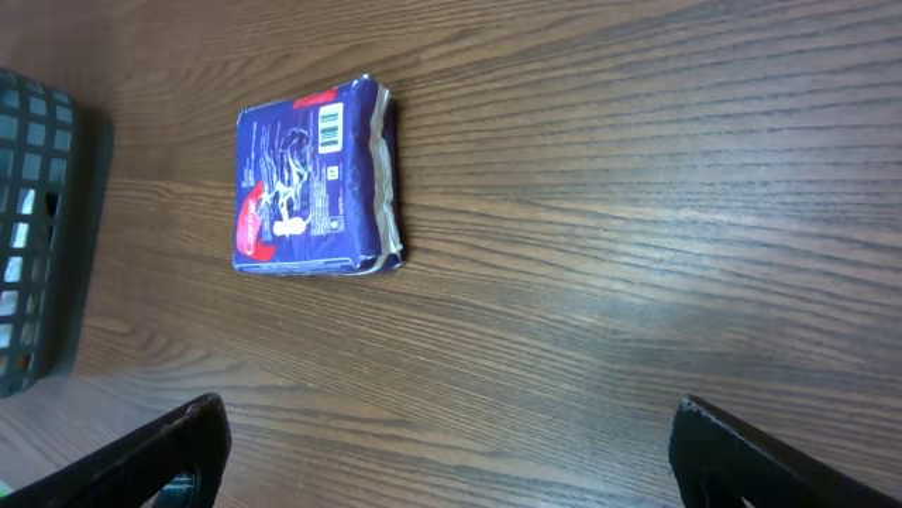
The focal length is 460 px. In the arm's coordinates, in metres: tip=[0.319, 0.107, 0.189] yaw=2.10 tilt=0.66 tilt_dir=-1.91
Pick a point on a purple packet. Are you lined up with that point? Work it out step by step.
Purple packet: at (314, 182)
Spot straight below the gripper: (596, 329)
Offset right in the picture ≈ -0.171 m
Offset up in the picture ≈ 0.093 m
Picture right, in the arm's axes = (cos(yaw), sin(yaw)) = (cos(2.10), sin(2.10)) = (-0.505, 0.863)
Picture up, in the arm's axes = (-sin(yaw), cos(yaw)) = (-0.863, -0.505)
Move = offset right · picture right + offset up · picture up = -0.171 · (-0.505, 0.863) + 0.093 · (-0.863, -0.505) = (0.006, -0.195) m
Goal = tip + move = (0.319, 0.107) + (0.006, -0.195) = (0.325, -0.088) m
Distance to move = √(0.006² + (-0.195)²) = 0.195 m
Lined up (within 0.02 m)? 0.195 ≥ 0.02, so no
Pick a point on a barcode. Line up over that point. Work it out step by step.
Barcode: at (330, 112)
Spot straight below the gripper: (596, 329)
Offset right in the picture ≈ -0.161 m
Offset up in the picture ≈ 0.139 m
Picture right, in the arm's axes = (cos(yaw), sin(yaw)) = (cos(2.10), sin(2.10)) = (-0.505, 0.863)
Picture up, in the arm's axes = (-sin(yaw), cos(yaw)) = (-0.863, -0.505)
Move = offset right · picture right + offset up · picture up = -0.161 · (-0.505, 0.863) + 0.139 · (-0.863, -0.505) = (-0.039, -0.209) m
Goal = tip + move = (0.319, 0.107) + (-0.039, -0.209) = (0.280, -0.102) m
Distance to move = √((-0.039)² + (-0.209)²) = 0.213 m
Lined up before moving (within 0.02 m)? 0.213 ≥ 0.02, so no
